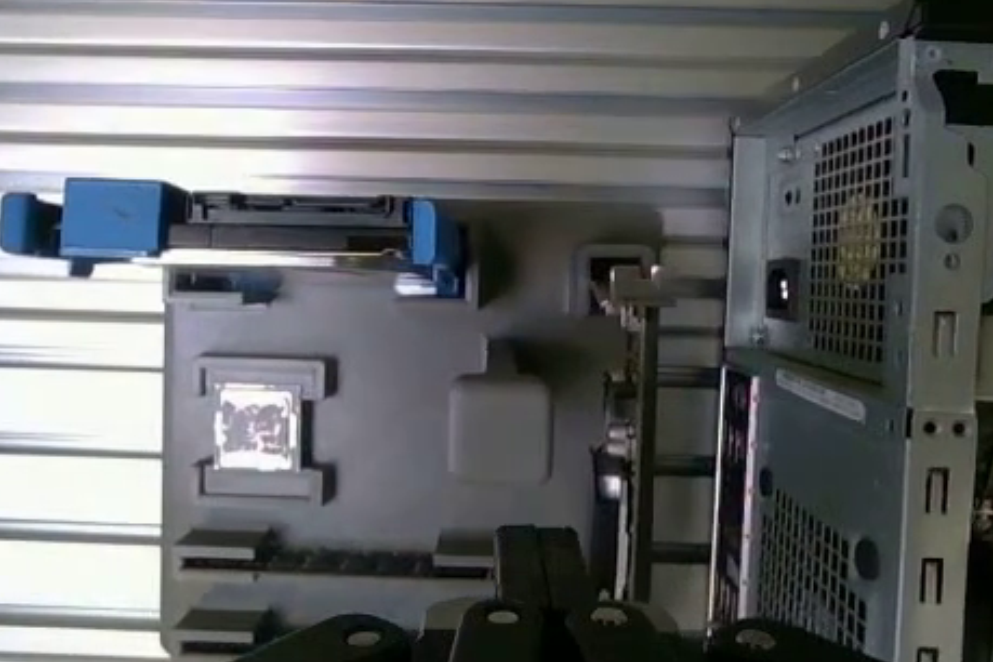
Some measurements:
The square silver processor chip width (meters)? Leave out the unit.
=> 0.036
